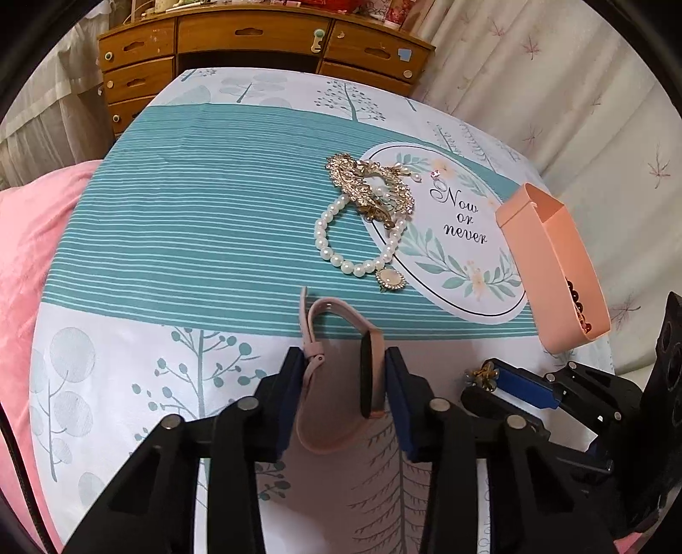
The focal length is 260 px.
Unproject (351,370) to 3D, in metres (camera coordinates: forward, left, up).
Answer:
(0.134, -0.006, -0.043)

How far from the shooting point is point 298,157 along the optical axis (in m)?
0.191

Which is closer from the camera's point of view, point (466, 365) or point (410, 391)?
point (410, 391)

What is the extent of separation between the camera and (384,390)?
0.111m

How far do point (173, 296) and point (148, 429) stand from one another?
0.074 metres

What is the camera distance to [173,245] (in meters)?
0.133

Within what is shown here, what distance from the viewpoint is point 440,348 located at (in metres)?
0.154

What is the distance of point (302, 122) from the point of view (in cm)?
21.5

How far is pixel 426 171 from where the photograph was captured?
23.3 centimetres

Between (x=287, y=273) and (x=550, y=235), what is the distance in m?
0.349

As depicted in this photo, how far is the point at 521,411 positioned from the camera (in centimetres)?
10.7

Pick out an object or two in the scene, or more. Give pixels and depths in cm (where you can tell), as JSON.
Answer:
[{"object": "wooden dresser", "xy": [255, 38]}, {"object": "pale pink watch", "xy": [336, 431], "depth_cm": 11.8}, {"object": "pink blanket", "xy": [25, 255]}, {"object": "pearl bracelet", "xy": [336, 255]}]

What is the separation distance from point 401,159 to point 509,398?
0.754 feet

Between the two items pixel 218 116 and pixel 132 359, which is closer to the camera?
pixel 132 359

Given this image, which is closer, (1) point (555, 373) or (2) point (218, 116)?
(1) point (555, 373)

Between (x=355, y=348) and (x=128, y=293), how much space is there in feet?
0.441

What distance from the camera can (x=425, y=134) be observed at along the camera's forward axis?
0.896 feet

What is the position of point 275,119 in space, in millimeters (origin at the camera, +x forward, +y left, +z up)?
(207, 62, 162)
